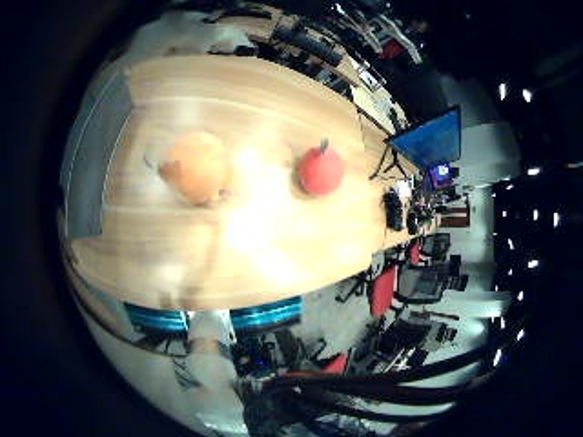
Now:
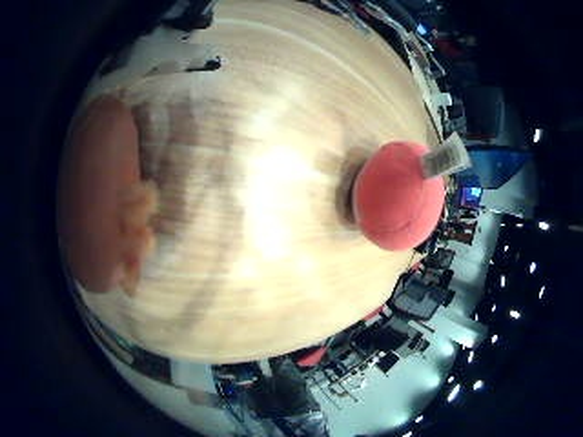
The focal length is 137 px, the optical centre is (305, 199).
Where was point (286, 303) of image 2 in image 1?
[277, 233]
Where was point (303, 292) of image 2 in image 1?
[285, 227]
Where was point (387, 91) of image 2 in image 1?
[317, 123]
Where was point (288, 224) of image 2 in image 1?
[272, 188]
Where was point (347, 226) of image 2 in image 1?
[302, 191]
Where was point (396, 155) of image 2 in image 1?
[308, 152]
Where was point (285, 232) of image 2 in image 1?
[271, 191]
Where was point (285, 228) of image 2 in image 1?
[271, 190]
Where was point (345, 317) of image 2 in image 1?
[326, 266]
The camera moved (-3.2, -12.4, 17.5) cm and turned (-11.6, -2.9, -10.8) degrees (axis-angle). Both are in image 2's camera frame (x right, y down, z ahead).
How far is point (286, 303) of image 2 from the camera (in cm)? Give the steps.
Same point in image 1: (277, 233)
Lens distortion: too large to triangulate
Estimated depth ~ 14.4 cm
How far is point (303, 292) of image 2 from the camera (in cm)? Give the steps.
Same point in image 1: (285, 227)
Lens distortion: too large to triangulate
Estimated depth ~ 15.3 cm
